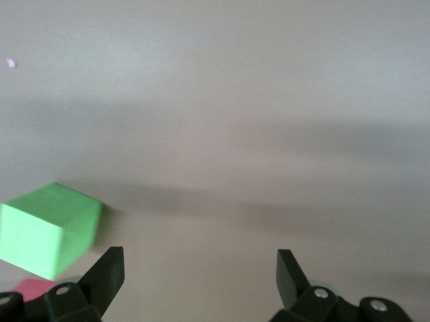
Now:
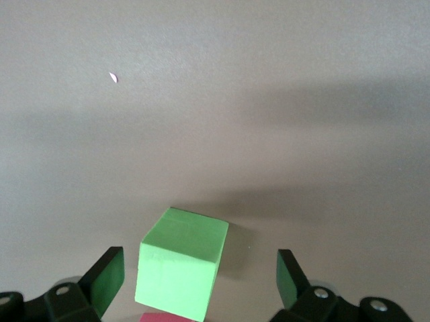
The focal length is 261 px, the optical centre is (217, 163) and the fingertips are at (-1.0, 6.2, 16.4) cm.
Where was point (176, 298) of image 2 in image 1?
[29, 255]
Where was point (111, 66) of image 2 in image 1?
[12, 53]
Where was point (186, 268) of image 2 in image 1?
[38, 229]
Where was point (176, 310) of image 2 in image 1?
[29, 267]
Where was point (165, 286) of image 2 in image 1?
[21, 245]
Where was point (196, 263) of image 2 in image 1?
[46, 225]
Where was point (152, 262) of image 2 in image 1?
[11, 222]
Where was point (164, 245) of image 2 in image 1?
[23, 208]
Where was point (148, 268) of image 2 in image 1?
[8, 227]
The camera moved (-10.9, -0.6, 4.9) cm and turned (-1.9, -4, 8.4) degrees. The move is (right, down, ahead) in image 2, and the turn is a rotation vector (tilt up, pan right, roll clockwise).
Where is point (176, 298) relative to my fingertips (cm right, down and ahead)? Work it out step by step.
Same point in image 1: (29, 255)
Lens distortion: small
Without the rotation = (29, 255) rotated by (1.9, 4, -8.4) degrees = (71, 265)
Parallax in x = 71 − 176 = -105 px
Pixels from centre = 71 − 217 = -146 px
Depth = (focal length × move right − pixels from centre × move ahead) ÷ parallax = (261 × (-10.9) − (-146) × 4.9) ÷ (-105) = (-2844.9 − (-715.4)) ÷ (-105) = -2129.5 ÷ (-105) = 20.3 cm
Right of the camera = (x − centre x) × depth ÷ focal length = (176 − 217) × 20.3 ÷ 261 = -3.2 cm
Down from the camera = (y − centre y) × depth ÷ focal length = (298 − 163) × 20.3 ÷ 261 = 10.5 cm
From the fingertips = (right, down, depth) − fingertips = (-3.2, 10.5, 20.3) − (-1.0, 6.2, 16.4) = (-2.2, 4.3, 3.9) cm
Would the fingertips close on that exact spot? no
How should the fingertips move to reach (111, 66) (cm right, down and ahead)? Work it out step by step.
Same point in image 1: (12, 53)
Lens distortion: small
Without the rotation = (12, 53) rotated by (1.9, 4, -8.4) degrees = (24, 78)
Parallax in x = 24 − 111 = -87 px
Pixels from centre = 24 − 217 = -193 px
Depth = (focal length × move right − pixels from centre × move ahead) ÷ parallax = (261 × (-10.9) − (-193) × 4.9) ÷ (-87) = (-2844.9 − (-945.7)) ÷ (-87) = -1899.2 ÷ (-87) = 21.8 cm
Right of the camera = (x − centre x) × depth ÷ focal length = (111 − 217) × 21.8 ÷ 261 = -8.9 cm
Down from the camera = (y − centre y) × depth ÷ focal length = (66 − 163) × 21.8 ÷ 261 = -8.1 cm
From the fingertips = (right, down, depth) − fingertips = (-8.9, -8.1, 21.8) − (-1.0, 6.2, 16.4) = (-7.9, -14.3, 5.4) cm
Would the fingertips close on that exact spot? no
